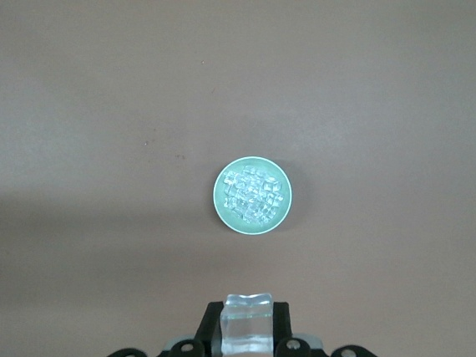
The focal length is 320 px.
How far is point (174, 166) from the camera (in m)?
0.593
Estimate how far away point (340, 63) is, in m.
0.578
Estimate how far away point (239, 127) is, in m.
0.588
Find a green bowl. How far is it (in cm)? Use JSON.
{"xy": [251, 199], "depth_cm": 57.9}
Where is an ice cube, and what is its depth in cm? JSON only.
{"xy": [248, 322], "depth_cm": 14.3}
